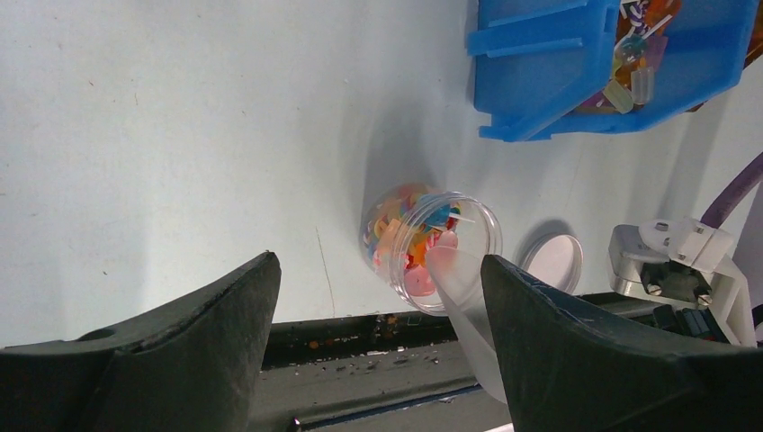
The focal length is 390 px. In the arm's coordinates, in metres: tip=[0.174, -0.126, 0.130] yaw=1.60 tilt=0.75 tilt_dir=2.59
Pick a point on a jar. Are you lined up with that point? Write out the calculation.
Jar: at (422, 218)
Spot straight below the gripper: (294, 197)
Gap right in the picture ~ 0.066 m
Gap up in the picture ~ -0.009 m
Picture right, in the arm's axes = (cos(yaw), sin(yaw)) = (cos(1.60), sin(1.60)) = (-0.029, 1.000)
Picture up, in the arm's axes = (-sin(yaw), cos(yaw)) = (-1.000, -0.029)
Move = gap right * picture right + gap up * picture up = 0.066 * (-0.029, 1.000) + (-0.009) * (-1.000, -0.029) = (0.007, 0.066) m
New position = tip + move = (0.174, -0.126) + (0.007, 0.066) = (0.181, -0.060) m
Length of the move = sqrt(0.007**2 + 0.066**2) = 0.066 m
Lined up (within 0.02 m)? 0.066 >= 0.02, so no
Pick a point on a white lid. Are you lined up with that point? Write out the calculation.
White lid: at (552, 261)
Spot straight below the gripper: (294, 197)
Gap right in the picture ~ 0.263 m
Gap up in the picture ~ -0.097 m
Picture right, in the arm's axes = (cos(yaw), sin(yaw)) = (cos(1.60), sin(1.60)) = (-0.029, 1.000)
Picture up, in the arm's axes = (-sin(yaw), cos(yaw)) = (-1.000, -0.029)
Move = gap right * picture right + gap up * picture up = 0.263 * (-0.029, 1.000) + (-0.097) * (-1.000, -0.029) = (0.089, 0.266) m
New position = tip + move = (0.174, -0.126) + (0.089, 0.266) = (0.263, 0.140) m
Length of the move = sqrt(0.089**2 + 0.266**2) = 0.280 m
Lined up (within 0.02 m)? 0.280 >= 0.02, so no
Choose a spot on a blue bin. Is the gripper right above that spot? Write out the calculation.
Blue bin: at (542, 42)
Spot straight below the gripper: (294, 197)
Gap right in the picture ~ 0.131 m
Gap up in the picture ~ 0.093 m
Picture right, in the arm's axes = (cos(yaw), sin(yaw)) = (cos(1.60), sin(1.60)) = (-0.029, 1.000)
Picture up, in the arm's axes = (-sin(yaw), cos(yaw)) = (-1.000, -0.029)
Move = gap right * picture right + gap up * picture up = 0.131 * (-0.029, 1.000) + 0.093 * (-1.000, -0.029) = (-0.097, 0.128) m
New position = tip + move = (0.174, -0.126) + (-0.097, 0.128) = (0.077, 0.002) m
Length of the move = sqrt((-0.097)**2 + 0.128**2) = 0.161 m
Lined up (within 0.02 m)? 0.161 >= 0.02, so no
